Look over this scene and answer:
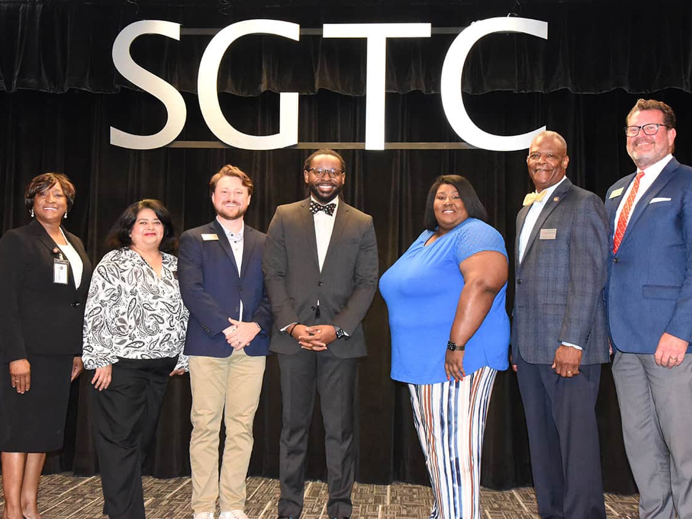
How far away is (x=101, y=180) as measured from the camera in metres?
5.18

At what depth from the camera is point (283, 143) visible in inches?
183

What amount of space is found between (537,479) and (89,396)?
340 centimetres

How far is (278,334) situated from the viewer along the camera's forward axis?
3.52m

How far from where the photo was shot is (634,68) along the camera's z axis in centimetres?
460

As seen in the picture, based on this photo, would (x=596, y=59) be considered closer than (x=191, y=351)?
No

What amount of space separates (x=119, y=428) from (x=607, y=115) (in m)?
4.11

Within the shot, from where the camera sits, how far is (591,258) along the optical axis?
2941 millimetres

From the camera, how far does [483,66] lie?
15.3 ft

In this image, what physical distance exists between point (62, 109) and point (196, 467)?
10.7 feet

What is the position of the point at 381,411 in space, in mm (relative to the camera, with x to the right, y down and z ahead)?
(267, 1146, 4950)

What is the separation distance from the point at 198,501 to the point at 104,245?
1.48 m

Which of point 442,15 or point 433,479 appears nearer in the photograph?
point 433,479

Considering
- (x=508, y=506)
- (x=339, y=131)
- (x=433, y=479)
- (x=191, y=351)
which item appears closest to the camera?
(x=433, y=479)

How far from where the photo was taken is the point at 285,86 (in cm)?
476

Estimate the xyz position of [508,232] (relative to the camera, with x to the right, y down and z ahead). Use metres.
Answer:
(1.26, -0.21, 5.05)

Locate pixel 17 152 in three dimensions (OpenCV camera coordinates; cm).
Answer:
(-266, -86, 528)

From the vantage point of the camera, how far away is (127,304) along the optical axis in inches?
130

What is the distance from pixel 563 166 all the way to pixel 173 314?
2.12 m

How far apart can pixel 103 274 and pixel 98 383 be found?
0.54 m

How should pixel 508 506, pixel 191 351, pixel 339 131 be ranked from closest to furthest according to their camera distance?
pixel 191 351 < pixel 508 506 < pixel 339 131

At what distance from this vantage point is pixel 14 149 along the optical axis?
5266 mm
